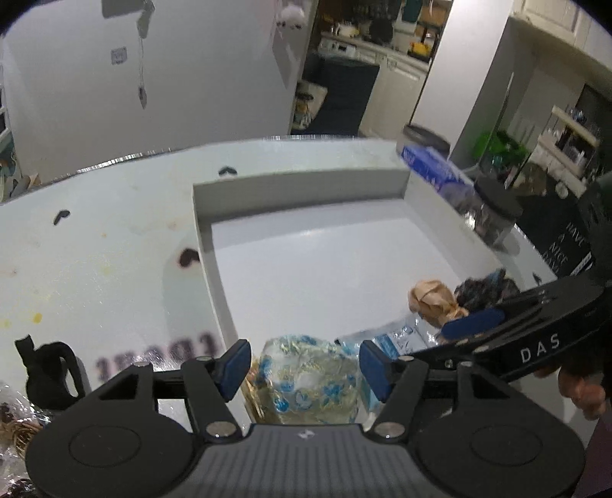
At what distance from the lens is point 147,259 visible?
26.8cm

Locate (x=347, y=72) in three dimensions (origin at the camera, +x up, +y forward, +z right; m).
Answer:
(0.905, 0.998, 0.183)

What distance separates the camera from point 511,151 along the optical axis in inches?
50.35

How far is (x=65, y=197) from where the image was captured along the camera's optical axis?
302 millimetres

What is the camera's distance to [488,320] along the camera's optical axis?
0.200 m

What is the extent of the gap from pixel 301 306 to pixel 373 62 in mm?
2416

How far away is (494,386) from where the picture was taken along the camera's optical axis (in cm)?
7.3

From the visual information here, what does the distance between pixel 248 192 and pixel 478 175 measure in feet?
5.534

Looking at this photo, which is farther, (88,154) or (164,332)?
(88,154)

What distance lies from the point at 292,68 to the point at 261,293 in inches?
40.08

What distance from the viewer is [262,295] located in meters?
0.267

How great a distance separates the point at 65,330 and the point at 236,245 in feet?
0.671

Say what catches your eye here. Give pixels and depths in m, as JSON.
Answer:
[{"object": "tray", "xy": [302, 180], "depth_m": 0.333}, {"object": "peach cloth", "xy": [432, 299], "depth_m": 0.256}, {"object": "dark-lidded jar", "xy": [493, 215], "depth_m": 0.361}]

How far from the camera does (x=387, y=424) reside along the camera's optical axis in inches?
2.45

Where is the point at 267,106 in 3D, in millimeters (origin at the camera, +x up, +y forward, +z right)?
(685, 972, -149)

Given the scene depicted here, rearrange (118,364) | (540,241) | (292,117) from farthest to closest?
(540,241) → (292,117) → (118,364)

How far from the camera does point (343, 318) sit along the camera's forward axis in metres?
0.267

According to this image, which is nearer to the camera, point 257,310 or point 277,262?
point 257,310
